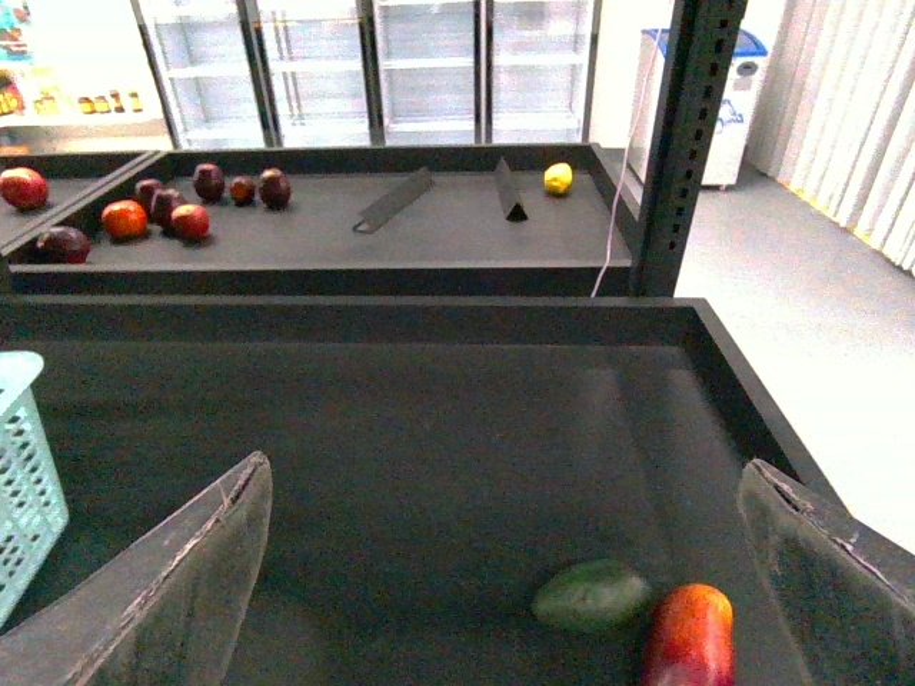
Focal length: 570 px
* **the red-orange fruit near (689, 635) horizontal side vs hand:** right
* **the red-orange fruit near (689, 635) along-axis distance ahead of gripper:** 0.183 m
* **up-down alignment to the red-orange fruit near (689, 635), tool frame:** down 0.326 m
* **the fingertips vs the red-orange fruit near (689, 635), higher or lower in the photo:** higher
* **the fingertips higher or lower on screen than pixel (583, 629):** higher
